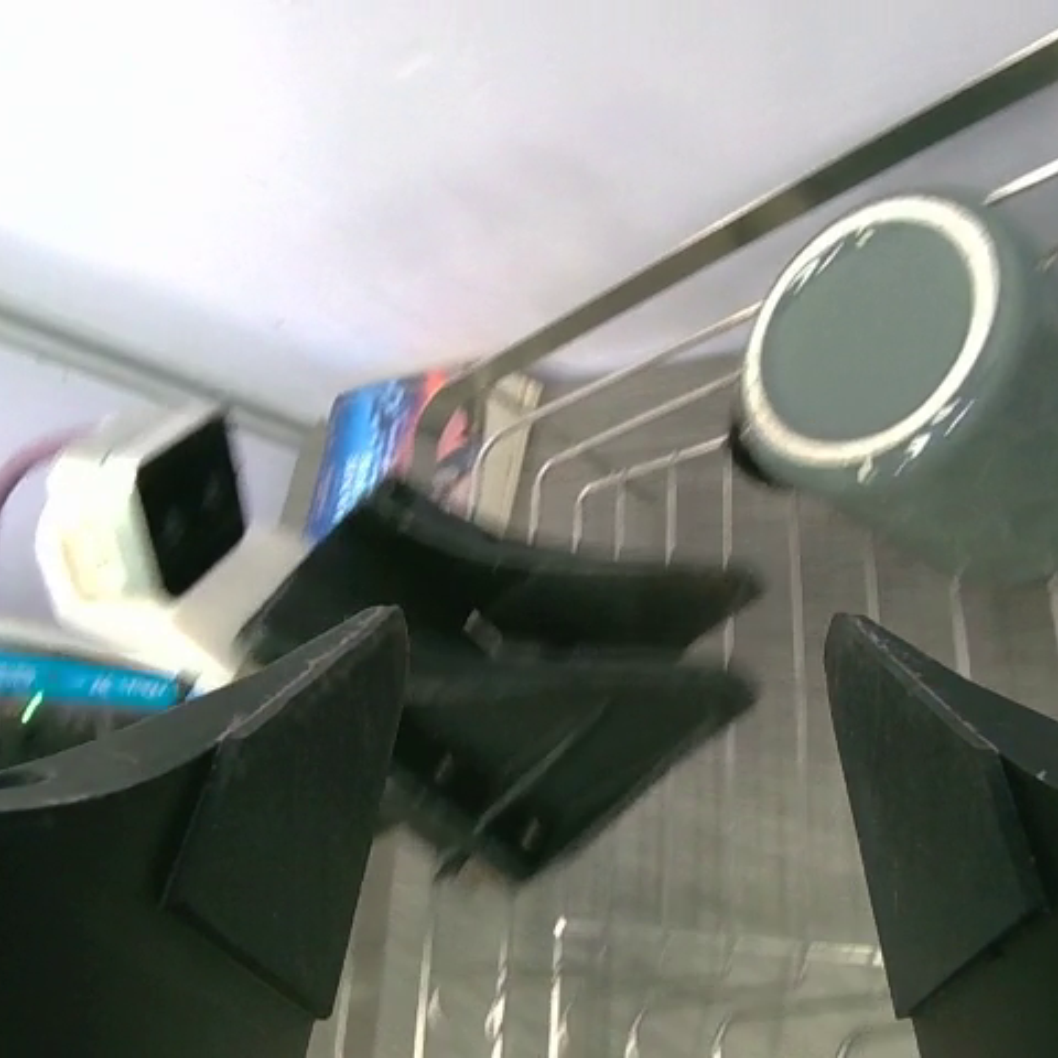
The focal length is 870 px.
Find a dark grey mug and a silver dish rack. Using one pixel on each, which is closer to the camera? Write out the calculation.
Dark grey mug: at (942, 386), depth ≈ 19.5 cm
Silver dish rack: at (706, 931), depth ≈ 33.0 cm
Compare the depths: 19.5 < 33.0
Answer: dark grey mug
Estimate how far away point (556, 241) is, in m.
0.365
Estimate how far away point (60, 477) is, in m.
0.210
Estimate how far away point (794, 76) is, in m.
0.244
